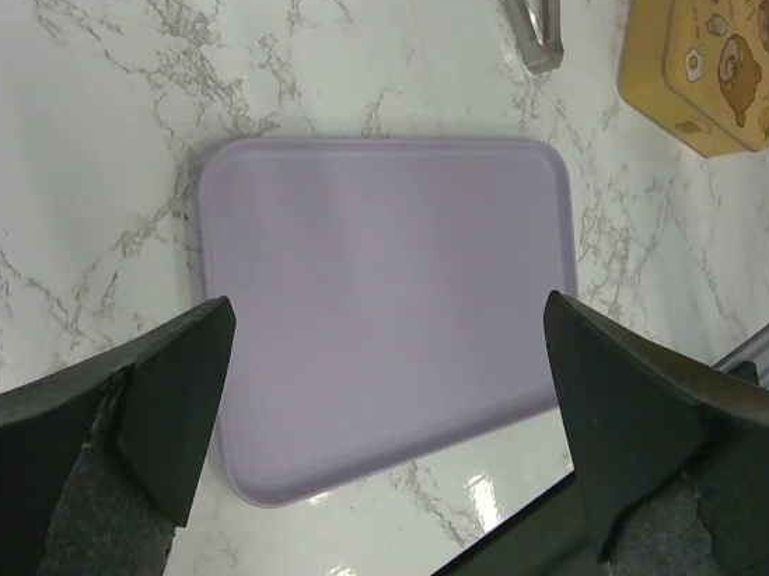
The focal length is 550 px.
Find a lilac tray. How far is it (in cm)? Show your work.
Location: (388, 271)
Opposite edges: (379, 140), (405, 460)
Size in pixels = √((405 − 379)² + (460 − 140)²) = 321 px
Physical size ≈ 22.1 cm
Depth = focal length × physical size ÷ size in pixels = 550 × 22.1 ÷ 321 = 37.9 cm
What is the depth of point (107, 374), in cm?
9.1
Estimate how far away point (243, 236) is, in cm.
32.9
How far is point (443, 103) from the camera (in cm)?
41.5
